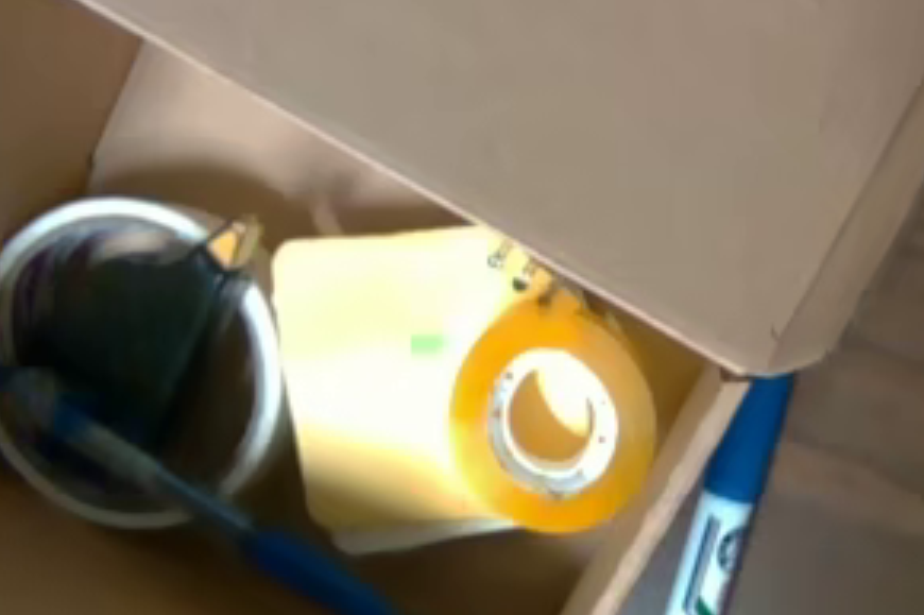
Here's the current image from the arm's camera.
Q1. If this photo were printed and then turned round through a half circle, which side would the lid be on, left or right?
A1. Left.

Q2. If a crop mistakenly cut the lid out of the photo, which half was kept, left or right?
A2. Left.

